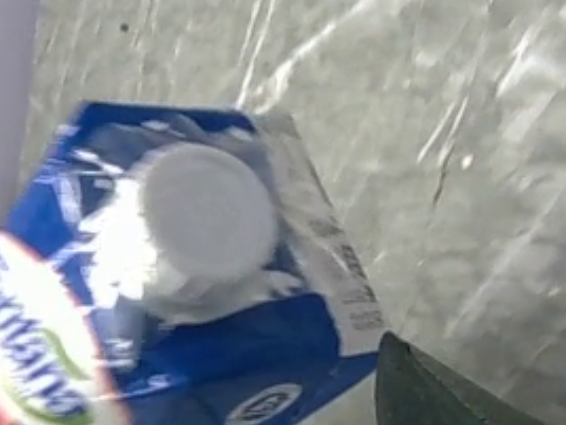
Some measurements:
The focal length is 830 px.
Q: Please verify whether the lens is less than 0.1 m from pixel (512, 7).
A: No
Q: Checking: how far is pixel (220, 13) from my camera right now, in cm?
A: It's 43.5 cm away.
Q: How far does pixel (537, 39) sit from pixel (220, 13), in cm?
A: They're about 20.5 cm apart.
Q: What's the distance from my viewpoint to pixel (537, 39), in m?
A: Close to 0.269 m.
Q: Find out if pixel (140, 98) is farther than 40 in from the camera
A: No
